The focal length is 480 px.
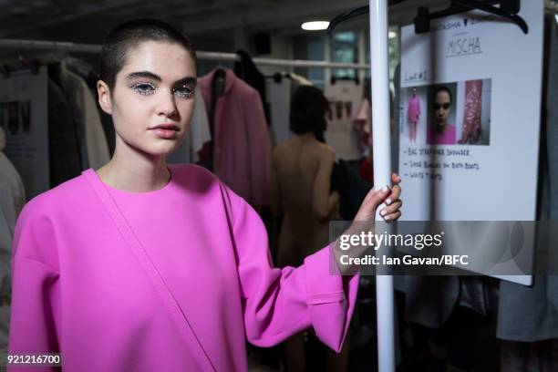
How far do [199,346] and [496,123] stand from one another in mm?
857

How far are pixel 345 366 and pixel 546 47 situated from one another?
1.65m

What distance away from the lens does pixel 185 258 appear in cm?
89

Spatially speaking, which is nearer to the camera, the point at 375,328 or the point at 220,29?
the point at 375,328

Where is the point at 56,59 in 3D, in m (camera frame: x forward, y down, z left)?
(2.11, -0.55, 0.97)

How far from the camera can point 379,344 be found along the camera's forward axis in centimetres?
90

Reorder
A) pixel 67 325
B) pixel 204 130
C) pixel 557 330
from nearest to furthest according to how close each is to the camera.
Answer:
pixel 67 325, pixel 557 330, pixel 204 130

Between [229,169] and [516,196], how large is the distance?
1548 mm

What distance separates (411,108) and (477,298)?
1.90 ft

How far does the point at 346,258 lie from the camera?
884 millimetres

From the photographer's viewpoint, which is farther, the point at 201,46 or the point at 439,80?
the point at 201,46

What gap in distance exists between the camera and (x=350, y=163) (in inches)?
148

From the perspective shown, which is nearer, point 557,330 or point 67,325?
point 67,325

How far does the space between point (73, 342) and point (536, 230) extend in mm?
1026

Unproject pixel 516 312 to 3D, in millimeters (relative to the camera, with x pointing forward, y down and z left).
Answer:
(1188, 311, -585)

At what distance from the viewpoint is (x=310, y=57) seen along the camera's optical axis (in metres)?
5.33

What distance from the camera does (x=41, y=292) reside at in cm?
82

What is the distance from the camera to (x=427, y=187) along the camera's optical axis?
134cm

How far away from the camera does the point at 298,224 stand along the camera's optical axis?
94.8 inches

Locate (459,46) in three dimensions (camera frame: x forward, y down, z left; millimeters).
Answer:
(1241, -358, -464)

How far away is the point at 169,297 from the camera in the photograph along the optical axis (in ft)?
2.77

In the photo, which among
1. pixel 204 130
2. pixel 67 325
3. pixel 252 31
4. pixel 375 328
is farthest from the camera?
pixel 252 31

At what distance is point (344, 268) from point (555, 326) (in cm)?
66
